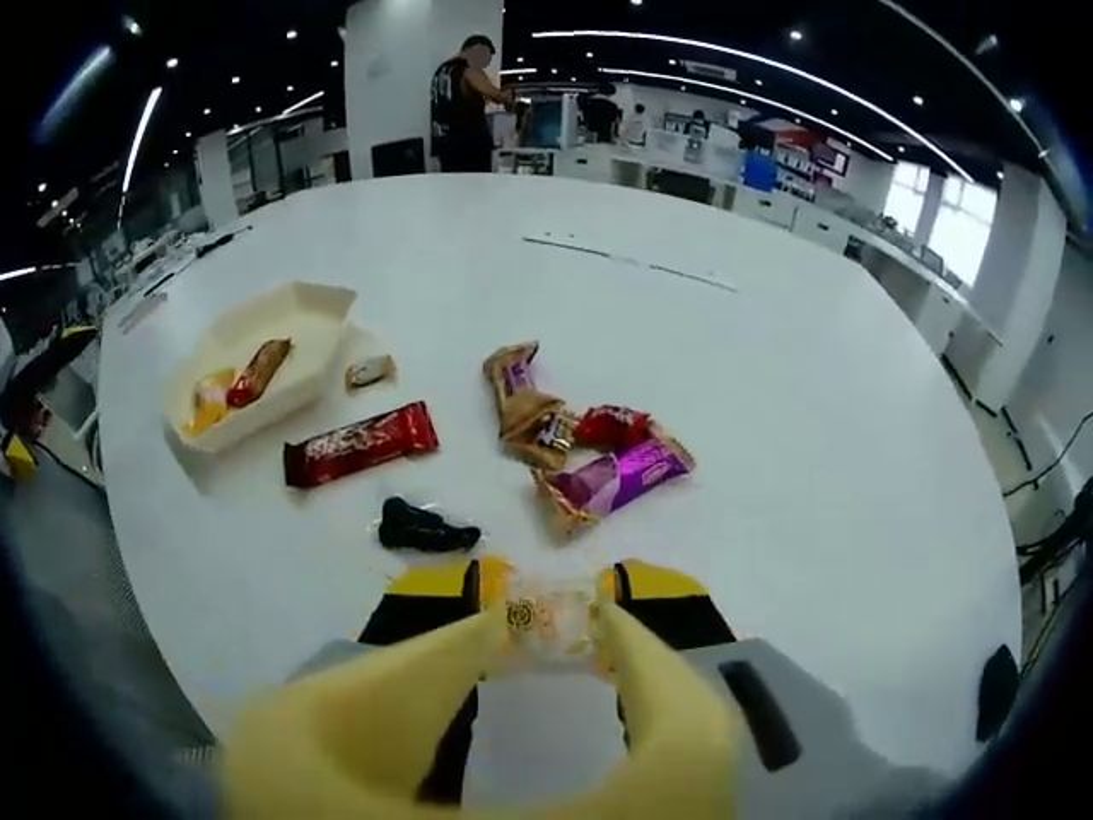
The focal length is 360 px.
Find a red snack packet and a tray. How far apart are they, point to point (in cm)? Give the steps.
Red snack packet: pixel (608, 427), depth ≈ 19.7 cm
Tray: pixel (309, 315), depth ≈ 29.7 cm
Difference across the image ≈ 28.6 cm
Depth difference = 29.7 - 19.7 = 10.0 cm
Distance = √(difference across the image² + depth difference²) = √(28.6² + 10.0²) = 30.3 cm
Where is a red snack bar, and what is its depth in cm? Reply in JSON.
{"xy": [369, 443], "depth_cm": 18.8}
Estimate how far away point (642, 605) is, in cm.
8.3
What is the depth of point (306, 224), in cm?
63.6
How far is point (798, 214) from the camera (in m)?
1.45
